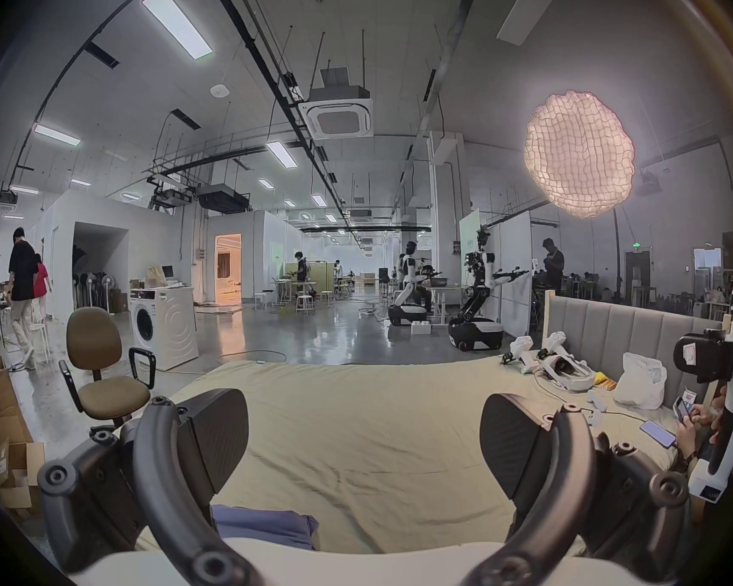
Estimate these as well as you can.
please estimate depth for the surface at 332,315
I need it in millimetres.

Close to 5508 mm.

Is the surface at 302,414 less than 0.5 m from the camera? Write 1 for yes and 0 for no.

0

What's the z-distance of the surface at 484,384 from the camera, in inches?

The depth is 37.9 in.

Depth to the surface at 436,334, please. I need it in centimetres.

373.0 cm from the camera.

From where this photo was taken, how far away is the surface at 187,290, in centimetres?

About 218.3 cm from the camera.

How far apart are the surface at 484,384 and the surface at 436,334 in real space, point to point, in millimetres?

Around 2840 mm, point to point.

